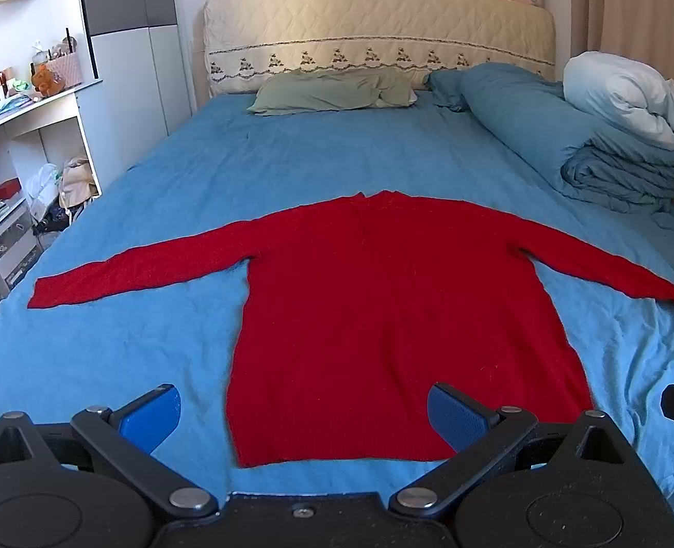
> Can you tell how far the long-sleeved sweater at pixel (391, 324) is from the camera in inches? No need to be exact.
18
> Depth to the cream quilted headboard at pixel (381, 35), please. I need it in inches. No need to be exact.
61
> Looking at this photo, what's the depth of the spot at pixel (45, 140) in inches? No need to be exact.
41
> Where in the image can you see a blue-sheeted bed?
(113, 355)
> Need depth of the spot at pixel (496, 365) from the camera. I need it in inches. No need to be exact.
16
